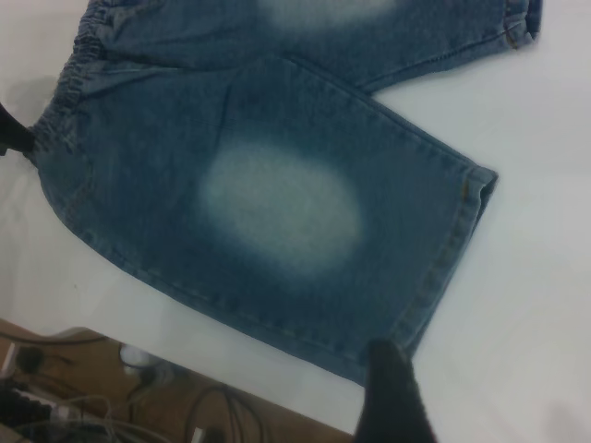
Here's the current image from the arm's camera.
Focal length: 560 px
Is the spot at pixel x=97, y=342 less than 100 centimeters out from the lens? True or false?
True.
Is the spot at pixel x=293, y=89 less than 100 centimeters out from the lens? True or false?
True.
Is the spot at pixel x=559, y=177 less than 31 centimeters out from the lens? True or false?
False.
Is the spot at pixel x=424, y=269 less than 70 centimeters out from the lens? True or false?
True.
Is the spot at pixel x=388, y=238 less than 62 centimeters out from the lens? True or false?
True.
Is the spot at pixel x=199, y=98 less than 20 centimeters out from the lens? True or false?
False.
